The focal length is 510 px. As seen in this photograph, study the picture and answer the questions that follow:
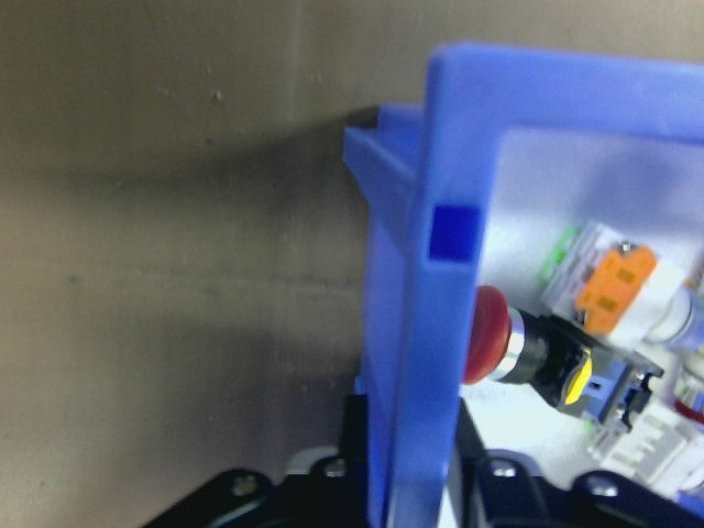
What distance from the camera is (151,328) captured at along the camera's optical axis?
0.711 ft

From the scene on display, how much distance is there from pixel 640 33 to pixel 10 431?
0.32 meters

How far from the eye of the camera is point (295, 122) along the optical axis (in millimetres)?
203

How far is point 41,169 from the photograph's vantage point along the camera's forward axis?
0.20 m

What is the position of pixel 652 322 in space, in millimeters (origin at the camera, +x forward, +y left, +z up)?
(200, -116, -23)

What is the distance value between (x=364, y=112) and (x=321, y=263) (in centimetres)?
6.5

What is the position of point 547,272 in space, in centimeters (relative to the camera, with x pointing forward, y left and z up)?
(21.6, -8.1, -0.3)

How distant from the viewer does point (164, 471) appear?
0.23 metres

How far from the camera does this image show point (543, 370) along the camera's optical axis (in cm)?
19.6

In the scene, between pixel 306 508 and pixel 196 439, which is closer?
pixel 306 508

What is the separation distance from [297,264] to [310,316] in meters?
0.02

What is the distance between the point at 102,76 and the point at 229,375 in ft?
0.43

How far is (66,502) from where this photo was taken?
0.759ft

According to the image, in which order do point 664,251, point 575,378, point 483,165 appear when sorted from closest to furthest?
point 483,165 < point 575,378 < point 664,251

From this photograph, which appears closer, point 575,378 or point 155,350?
point 575,378

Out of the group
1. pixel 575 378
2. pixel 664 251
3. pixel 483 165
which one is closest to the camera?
pixel 483 165

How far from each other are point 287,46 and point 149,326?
128 mm

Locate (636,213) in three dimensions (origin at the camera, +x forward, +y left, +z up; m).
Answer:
(0.211, -0.116, 0.021)

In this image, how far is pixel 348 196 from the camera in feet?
0.70

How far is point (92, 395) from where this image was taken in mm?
220

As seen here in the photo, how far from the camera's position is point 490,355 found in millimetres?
184

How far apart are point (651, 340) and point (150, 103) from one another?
0.22 meters
